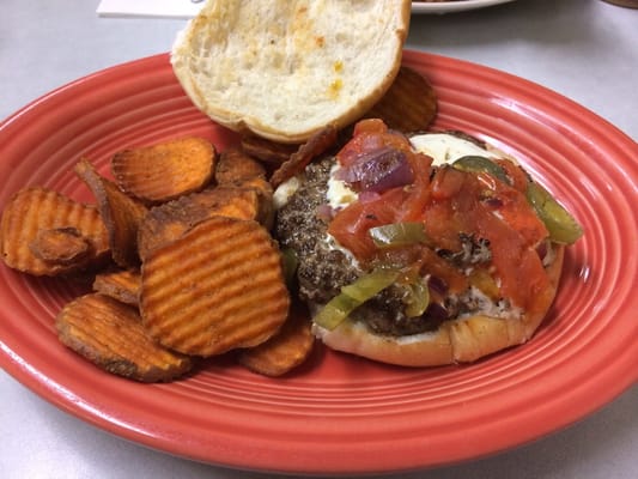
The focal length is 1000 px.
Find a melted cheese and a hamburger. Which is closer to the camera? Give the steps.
Melted cheese: at (445, 147), depth ≈ 41.6 cm
Hamburger: at (423, 246), depth ≈ 36.9 cm
Comparison: 36.9 < 41.6
Closer: hamburger
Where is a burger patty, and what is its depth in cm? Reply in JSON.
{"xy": [336, 262], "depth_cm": 37.8}
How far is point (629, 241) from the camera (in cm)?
40.3
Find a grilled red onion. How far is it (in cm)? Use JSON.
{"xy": [377, 170], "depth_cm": 38.7}
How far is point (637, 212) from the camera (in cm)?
41.1
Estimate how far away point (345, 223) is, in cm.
37.9
